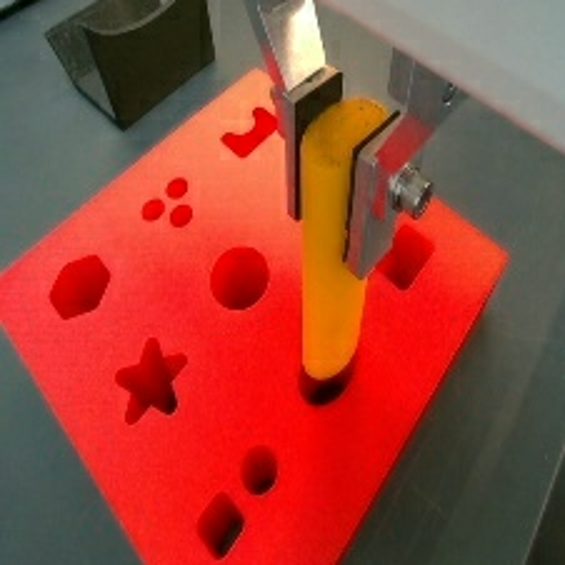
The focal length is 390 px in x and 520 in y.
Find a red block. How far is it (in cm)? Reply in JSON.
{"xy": [168, 356], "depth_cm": 21.5}
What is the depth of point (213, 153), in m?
0.283
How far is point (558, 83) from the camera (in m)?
0.062
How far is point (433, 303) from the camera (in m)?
0.230
